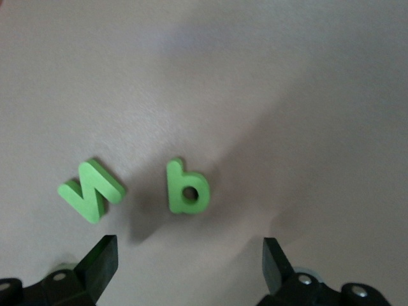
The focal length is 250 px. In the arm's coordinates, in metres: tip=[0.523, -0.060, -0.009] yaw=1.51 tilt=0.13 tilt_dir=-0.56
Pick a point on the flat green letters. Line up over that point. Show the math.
Flat green letters: at (187, 187)
Going straight down, the gripper lands at: (190, 249)
Gap right in the picture ≈ -0.001 m
Gap up in the picture ≈ 0.044 m
Picture right, in the arm's axes = (cos(yaw), sin(yaw)) = (cos(1.51), sin(1.51)) = (0.061, 0.998)
Picture up, in the arm's axes = (-sin(yaw), cos(yaw)) = (-0.998, 0.061)
Move = gap right × picture right + gap up × picture up = -0.001 × (0.061, 0.998) + 0.044 × (-0.998, 0.061) = (-0.044, 0.002) m
Target = tip + move = (0.523, -0.060) + (-0.044, 0.002) = (0.479, -0.058) m
Length of the move = √((-0.044)² + 0.002²) = 0.044 m
Lined up before the move (within 0.02 m)? 0.044 ≥ 0.02, so no
